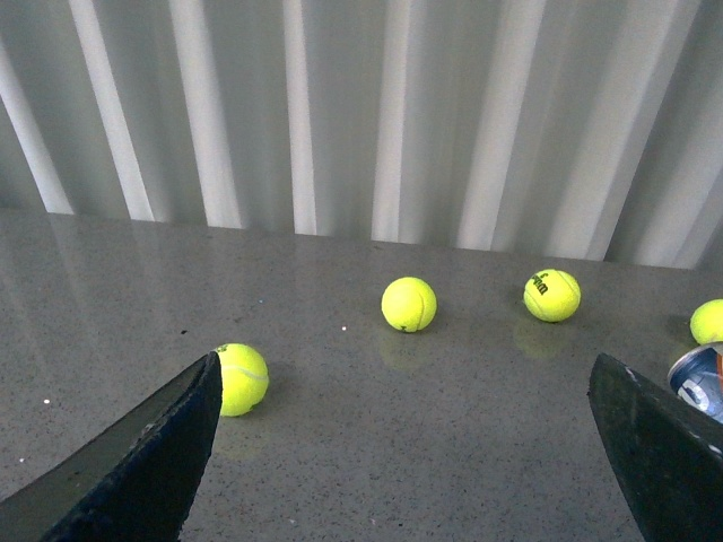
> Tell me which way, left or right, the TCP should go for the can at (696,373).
Right
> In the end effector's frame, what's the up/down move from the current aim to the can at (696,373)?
19.1 cm down
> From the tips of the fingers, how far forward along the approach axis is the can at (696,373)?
21.0 cm
